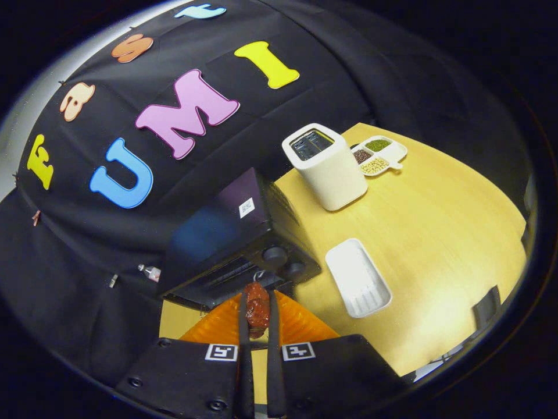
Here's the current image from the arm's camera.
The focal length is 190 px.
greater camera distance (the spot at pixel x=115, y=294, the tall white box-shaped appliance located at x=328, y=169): spot at pixel x=115, y=294
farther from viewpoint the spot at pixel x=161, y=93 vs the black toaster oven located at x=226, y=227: spot at pixel x=161, y=93
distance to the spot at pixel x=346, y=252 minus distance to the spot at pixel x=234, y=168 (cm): -44.2
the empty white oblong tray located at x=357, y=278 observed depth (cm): 28.7
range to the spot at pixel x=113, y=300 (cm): 60.1
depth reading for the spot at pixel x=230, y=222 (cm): 31.4
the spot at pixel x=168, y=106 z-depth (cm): 54.8
